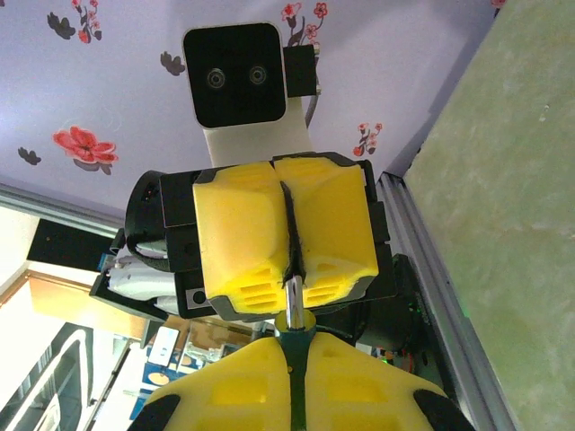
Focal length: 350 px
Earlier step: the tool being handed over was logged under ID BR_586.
Input: How far is the spot near column 296, row 343 from where the picture was taken in cm?
Output: 8.5 cm
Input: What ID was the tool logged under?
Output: BR_586
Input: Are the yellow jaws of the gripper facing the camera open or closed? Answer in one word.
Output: Closed
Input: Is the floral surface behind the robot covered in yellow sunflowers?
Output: No, the flowers are red.
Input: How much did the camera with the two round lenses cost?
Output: The photo can't tell me what that camera cost.
